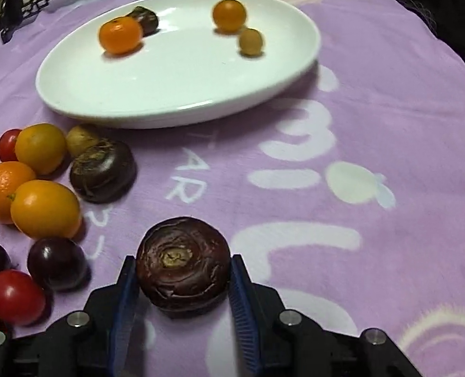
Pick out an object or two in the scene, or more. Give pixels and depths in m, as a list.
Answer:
- white plate [189,89]: 0.213 m
- tan fruit [249,41]: 0.228 m
- dark brown wrinkled fruit [183,262]: 0.110 m

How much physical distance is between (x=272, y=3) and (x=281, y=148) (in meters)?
0.196

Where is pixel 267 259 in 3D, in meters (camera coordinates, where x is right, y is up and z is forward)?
(0.018, -0.034, 0.138)

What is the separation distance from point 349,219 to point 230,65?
0.527ft

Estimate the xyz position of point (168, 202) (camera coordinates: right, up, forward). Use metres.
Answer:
(-0.035, -0.008, 0.159)

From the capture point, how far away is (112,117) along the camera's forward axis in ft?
0.506

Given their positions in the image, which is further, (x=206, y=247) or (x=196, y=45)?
(x=196, y=45)

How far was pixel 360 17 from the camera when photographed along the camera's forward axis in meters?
0.313

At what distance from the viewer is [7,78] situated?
0.269m

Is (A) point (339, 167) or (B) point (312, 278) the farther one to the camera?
(A) point (339, 167)

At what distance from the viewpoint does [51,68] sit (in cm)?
21.7

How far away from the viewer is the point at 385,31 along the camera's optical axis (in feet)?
0.949

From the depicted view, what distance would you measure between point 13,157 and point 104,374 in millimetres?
182

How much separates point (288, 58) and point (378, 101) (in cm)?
8.3

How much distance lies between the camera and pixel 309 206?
6.04 inches

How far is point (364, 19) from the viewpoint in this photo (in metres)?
0.312

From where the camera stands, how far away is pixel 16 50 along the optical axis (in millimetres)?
323
